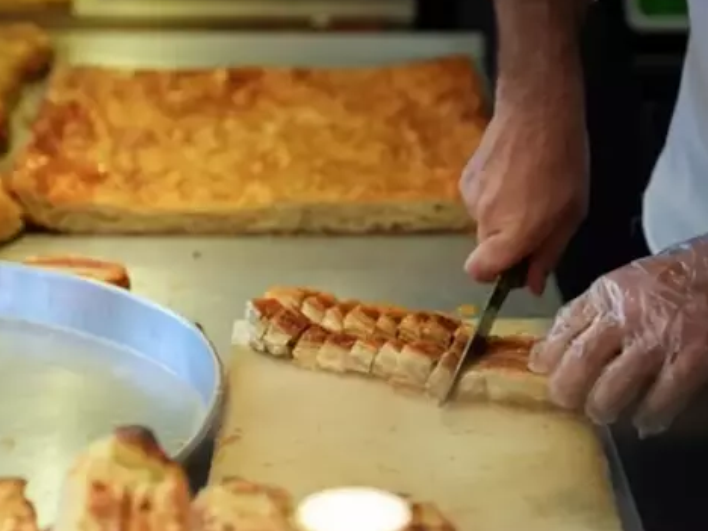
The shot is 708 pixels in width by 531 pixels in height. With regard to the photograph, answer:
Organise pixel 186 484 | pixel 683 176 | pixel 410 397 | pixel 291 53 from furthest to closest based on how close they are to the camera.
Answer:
1. pixel 291 53
2. pixel 683 176
3. pixel 410 397
4. pixel 186 484

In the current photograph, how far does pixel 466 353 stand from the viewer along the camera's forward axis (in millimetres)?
1219

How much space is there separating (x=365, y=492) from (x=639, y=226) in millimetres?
1197

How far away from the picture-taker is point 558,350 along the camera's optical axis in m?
1.14

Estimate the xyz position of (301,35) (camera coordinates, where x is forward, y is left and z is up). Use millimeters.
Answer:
(2074, 72, 315)

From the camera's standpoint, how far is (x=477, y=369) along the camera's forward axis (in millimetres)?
1210

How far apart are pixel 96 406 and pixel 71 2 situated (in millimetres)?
1017

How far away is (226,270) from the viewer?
5.06ft

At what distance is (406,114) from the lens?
1865 mm

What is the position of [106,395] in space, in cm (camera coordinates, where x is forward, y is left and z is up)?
(127, 21, -11)

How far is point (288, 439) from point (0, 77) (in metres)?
0.91

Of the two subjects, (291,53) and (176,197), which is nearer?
(176,197)

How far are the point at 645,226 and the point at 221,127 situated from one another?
0.52 meters

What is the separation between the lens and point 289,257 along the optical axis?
158 cm

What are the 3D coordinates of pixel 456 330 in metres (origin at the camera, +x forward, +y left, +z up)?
(1.27, -0.09, -0.05)

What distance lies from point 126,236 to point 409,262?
0.31 m

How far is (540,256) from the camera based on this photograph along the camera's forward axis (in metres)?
1.31

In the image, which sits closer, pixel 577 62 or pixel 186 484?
pixel 186 484

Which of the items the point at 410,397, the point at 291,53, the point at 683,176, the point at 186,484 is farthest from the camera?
the point at 291,53

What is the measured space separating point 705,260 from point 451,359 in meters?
0.22

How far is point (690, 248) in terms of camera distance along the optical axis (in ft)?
3.72

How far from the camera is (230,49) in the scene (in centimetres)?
205
